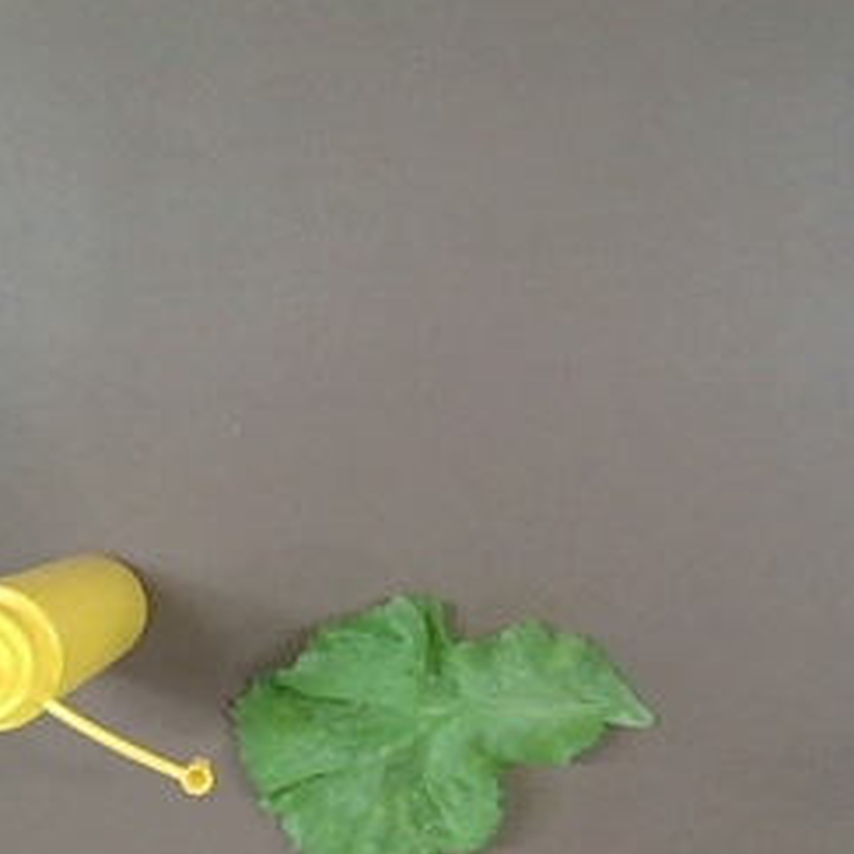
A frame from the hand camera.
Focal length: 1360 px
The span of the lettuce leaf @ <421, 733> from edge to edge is 5.5 in.
